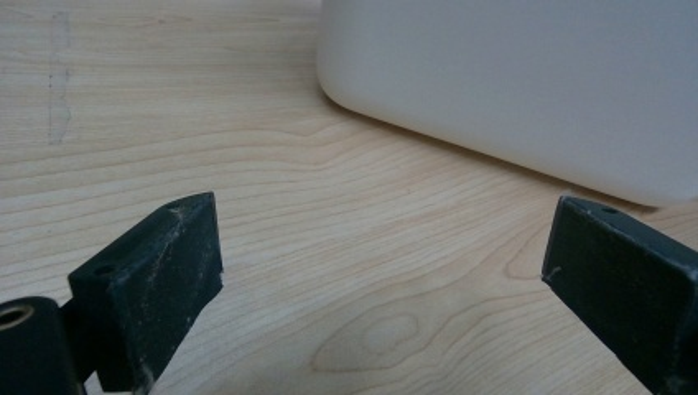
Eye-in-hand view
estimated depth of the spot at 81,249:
13.4cm
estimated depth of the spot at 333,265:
15.0cm
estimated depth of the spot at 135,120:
18.9cm
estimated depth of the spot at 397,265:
15.6cm
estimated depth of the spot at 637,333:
6.9cm
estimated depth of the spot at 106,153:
16.9cm
